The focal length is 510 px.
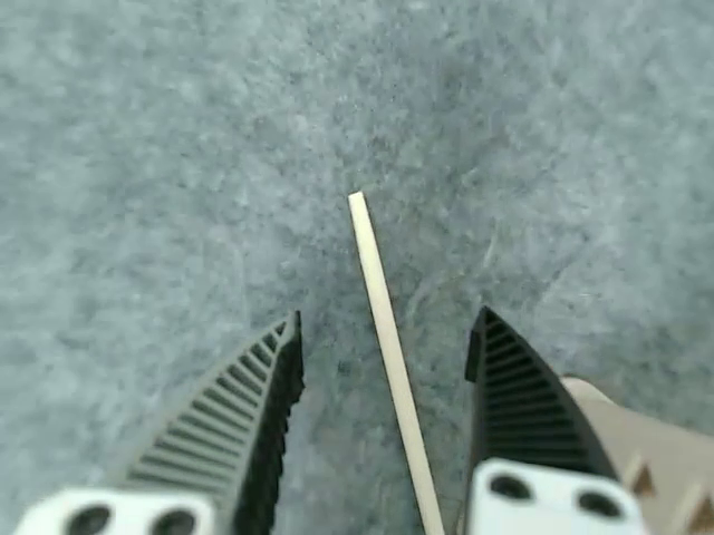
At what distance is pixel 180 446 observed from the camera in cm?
8.7

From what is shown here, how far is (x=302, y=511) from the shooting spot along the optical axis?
0.548 feet

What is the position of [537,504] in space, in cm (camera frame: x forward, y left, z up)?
(6.5, -2.4, -3.0)

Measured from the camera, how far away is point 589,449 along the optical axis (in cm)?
8.0

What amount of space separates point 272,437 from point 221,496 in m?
0.02

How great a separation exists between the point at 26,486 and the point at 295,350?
3.75 inches

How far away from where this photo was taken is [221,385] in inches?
3.99

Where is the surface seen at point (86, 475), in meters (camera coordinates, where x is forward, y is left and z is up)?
(0.152, 0.078, -0.063)

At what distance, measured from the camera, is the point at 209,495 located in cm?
7.9

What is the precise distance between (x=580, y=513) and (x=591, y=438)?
0.069 ft

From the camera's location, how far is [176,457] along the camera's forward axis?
0.279 feet

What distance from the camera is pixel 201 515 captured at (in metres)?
0.07

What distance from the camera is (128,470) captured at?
0.08 m

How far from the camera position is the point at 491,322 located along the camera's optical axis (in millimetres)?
121

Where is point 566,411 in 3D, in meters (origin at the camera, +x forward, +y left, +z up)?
(0.089, -0.038, -0.026)
